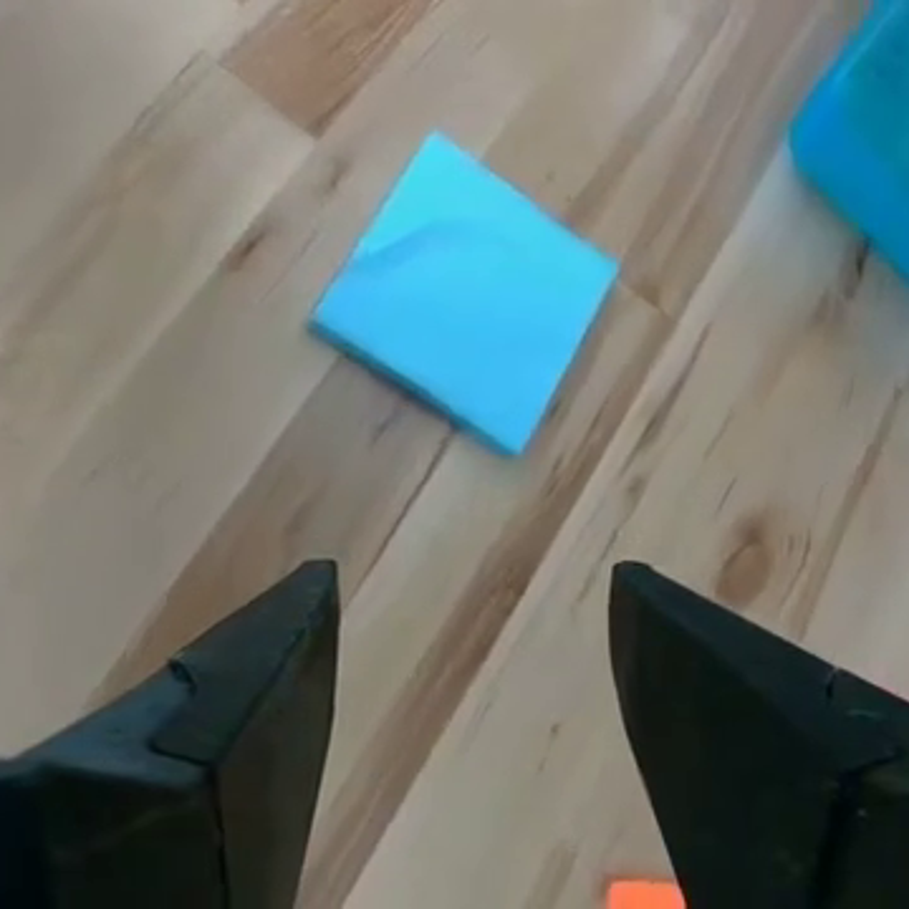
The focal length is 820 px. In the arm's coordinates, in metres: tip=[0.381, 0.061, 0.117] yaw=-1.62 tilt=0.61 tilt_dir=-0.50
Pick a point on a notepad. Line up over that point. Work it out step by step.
Notepad: at (465, 291)
Going straight down, the gripper lands at: (316, 613)
Error right in the picture ≈ 0.043 m
Error up in the picture ≈ 0.099 m
Picture right, in the arm's axes = (cos(yaw), sin(yaw)) = (cos(-1.62), sin(-1.62)) = (-0.049, -0.999)
Picture up, in the arm's axes = (-sin(yaw), cos(yaw)) = (0.999, -0.049)
Move = error right * picture right + error up * picture up = 0.043 * (-0.049, -0.999) + 0.099 * (0.999, -0.049) = (0.097, -0.048) m
New position = tip + move = (0.381, 0.061) + (0.097, -0.048) = (0.478, 0.013) m
Distance to move = sqrt(0.097^2 + (-0.048)^2) = 0.108 m
Lined up to begin with (within 0.02 m)? 0.108 >= 0.02, so no
